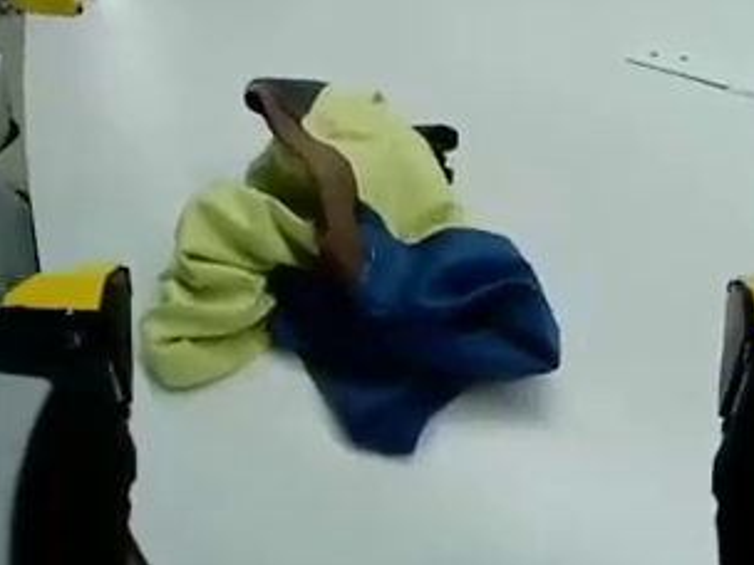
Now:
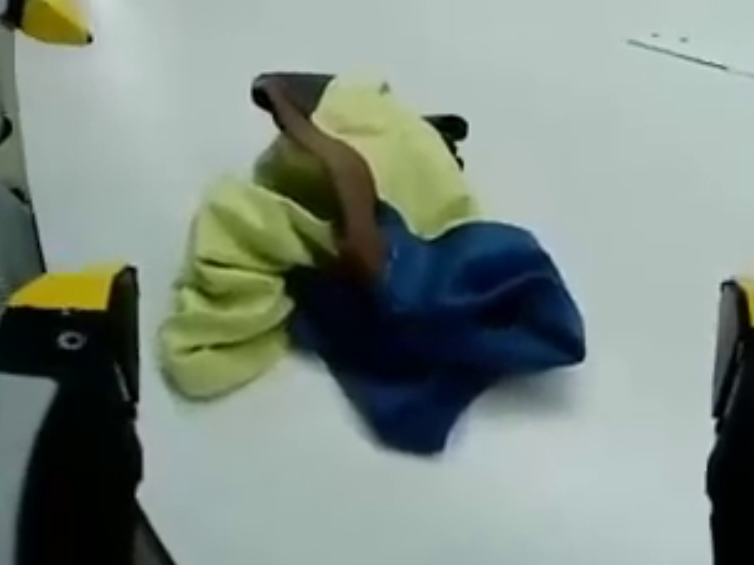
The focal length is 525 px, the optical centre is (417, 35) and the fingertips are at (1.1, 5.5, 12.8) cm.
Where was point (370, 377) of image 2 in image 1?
[347, 378]
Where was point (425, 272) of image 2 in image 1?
[403, 275]
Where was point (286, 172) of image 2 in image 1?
[279, 177]
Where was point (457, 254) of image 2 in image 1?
[437, 258]
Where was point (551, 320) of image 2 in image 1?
[526, 327]
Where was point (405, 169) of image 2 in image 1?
[391, 176]
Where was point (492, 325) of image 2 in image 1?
[466, 330]
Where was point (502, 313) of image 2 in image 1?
[476, 317]
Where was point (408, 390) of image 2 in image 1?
[382, 392]
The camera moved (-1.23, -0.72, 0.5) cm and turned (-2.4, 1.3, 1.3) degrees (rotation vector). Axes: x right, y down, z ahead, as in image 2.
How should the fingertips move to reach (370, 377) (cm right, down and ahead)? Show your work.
Same point in image 1: (347, 378)
Lens distortion: too large to triangulate
Depth by eye ≈ 19.9 cm
Right of the camera ≈ -2.1 cm
Down from the camera ≈ 15.4 cm
From the fingertips = (right, down, depth) - fingertips = (-2.1, 15.4, 19.9) - (1.1, 5.5, 12.8) = (-3.2, 9.9, 7.1) cm
Would the fingertips close on that exact spot? no
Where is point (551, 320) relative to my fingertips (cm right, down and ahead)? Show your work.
Same point in image 1: (526, 327)
Lens distortion: too large to triangulate
Depth by eye ≈ 19.3 cm
Right of the camera ≈ 5.7 cm
Down from the camera ≈ 12.0 cm
From the fingertips = (right, down, depth) - fingertips = (5.7, 12.0, 19.3) - (1.1, 5.5, 12.8) = (4.6, 6.5, 6.5) cm
Would the fingertips close on that exact spot? no
